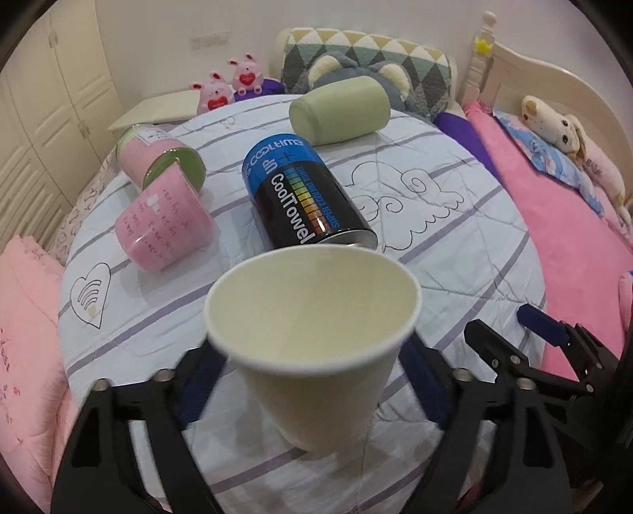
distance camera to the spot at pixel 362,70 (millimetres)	627
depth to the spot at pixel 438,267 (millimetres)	177
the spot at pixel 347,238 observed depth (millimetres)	126
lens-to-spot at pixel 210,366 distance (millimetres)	82
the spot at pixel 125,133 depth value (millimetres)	194
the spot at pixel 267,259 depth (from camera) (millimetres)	103
